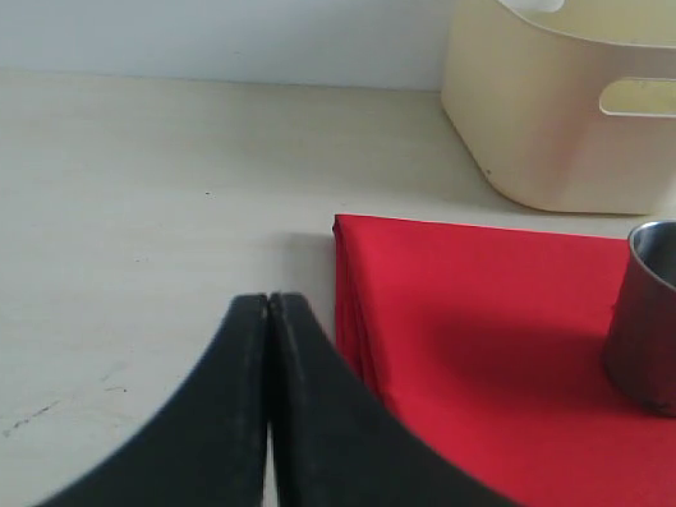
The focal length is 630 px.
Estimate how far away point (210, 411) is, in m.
0.076
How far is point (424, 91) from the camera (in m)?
0.690
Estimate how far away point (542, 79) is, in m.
0.450
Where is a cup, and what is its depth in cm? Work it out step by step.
Pixel: (644, 317)
Edges: (638, 227), (638, 402)
Span in pixels = 402 − 227 = 175 px
Actual span ≈ 8.6 cm
Distance from the camera = focal length × actual span ÷ span in pixels = 630 × 8.6 ÷ 175 = 31.0 cm
